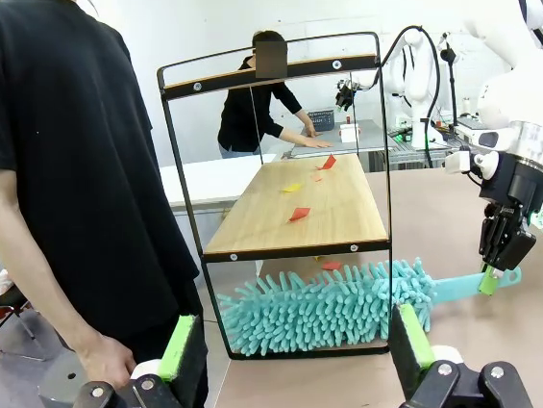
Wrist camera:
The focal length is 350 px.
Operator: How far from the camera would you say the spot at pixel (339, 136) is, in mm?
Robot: 2128mm
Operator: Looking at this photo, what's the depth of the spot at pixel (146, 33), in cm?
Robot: 221.5cm
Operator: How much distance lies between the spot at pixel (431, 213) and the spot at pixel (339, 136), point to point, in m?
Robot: 1.451m
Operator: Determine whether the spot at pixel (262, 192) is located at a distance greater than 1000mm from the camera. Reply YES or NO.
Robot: NO
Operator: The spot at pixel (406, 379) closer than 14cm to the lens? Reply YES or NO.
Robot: YES
